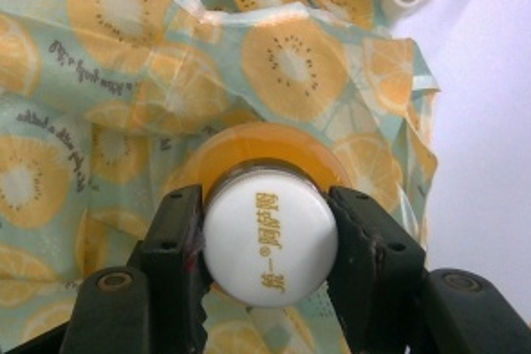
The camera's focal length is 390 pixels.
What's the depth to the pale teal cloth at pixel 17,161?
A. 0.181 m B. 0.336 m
A.
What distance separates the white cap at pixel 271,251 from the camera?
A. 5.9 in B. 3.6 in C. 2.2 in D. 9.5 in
B.
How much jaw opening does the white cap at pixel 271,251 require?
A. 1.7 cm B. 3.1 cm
B.
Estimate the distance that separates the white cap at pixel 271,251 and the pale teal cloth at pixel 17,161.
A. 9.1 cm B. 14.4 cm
B.
